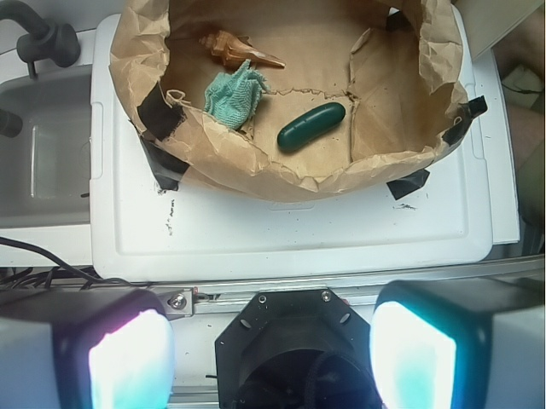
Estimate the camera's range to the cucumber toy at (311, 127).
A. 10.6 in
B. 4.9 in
A
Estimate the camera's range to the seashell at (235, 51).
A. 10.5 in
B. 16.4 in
A
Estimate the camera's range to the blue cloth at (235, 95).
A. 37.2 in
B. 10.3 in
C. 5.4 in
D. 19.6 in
B
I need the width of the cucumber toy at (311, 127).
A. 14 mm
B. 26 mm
B
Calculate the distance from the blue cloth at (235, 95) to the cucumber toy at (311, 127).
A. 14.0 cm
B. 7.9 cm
B
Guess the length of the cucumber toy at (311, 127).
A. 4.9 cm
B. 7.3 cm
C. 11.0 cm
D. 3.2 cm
B
